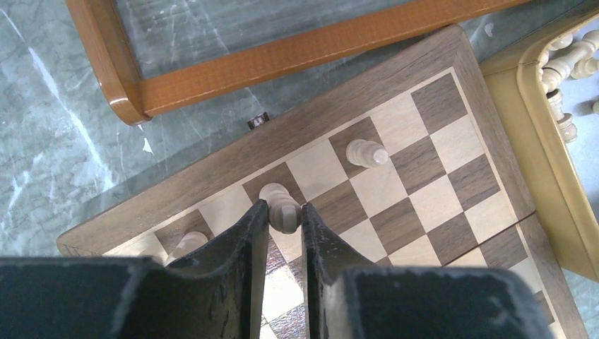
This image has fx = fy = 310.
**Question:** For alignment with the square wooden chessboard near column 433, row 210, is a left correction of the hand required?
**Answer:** No.

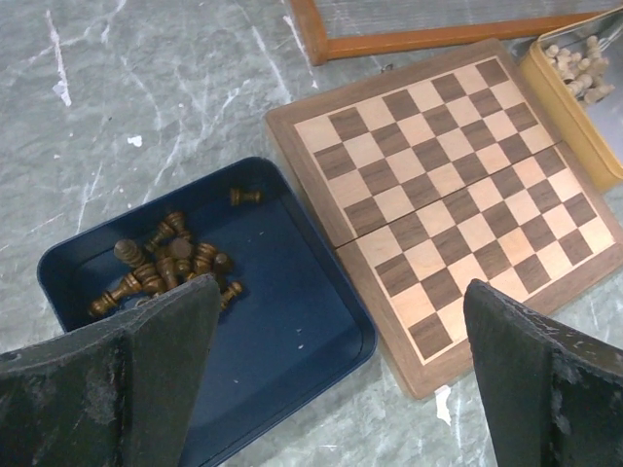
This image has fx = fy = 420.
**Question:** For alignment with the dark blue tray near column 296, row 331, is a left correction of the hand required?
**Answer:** Yes.

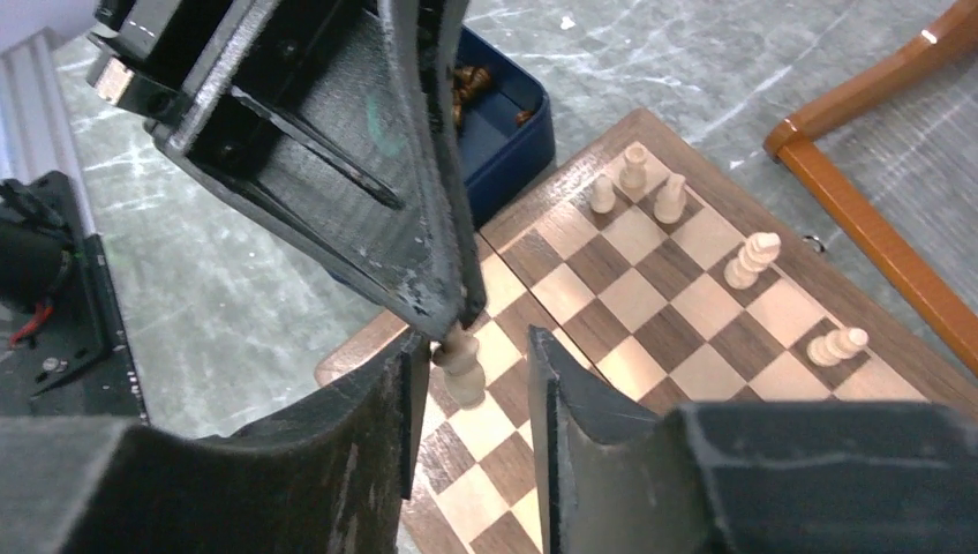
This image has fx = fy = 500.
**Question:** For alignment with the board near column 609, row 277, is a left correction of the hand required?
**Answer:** No.

